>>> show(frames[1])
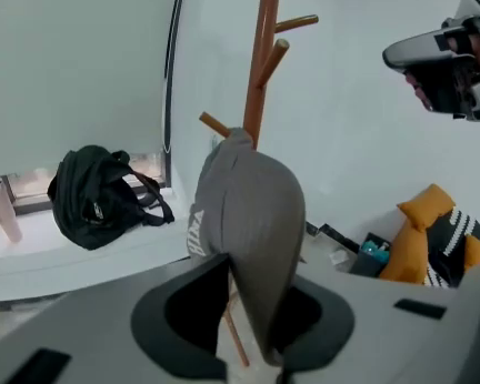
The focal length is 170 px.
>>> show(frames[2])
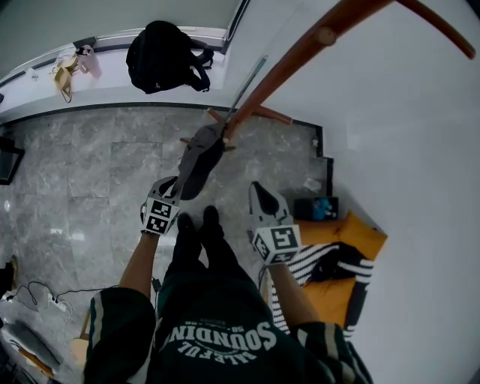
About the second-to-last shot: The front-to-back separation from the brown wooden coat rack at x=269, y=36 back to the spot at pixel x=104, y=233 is 245 mm.
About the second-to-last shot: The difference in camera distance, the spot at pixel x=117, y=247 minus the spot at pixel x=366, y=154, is -381 mm.
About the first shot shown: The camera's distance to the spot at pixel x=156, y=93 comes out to 607 mm.
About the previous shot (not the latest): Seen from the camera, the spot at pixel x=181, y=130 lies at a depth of 632 mm.
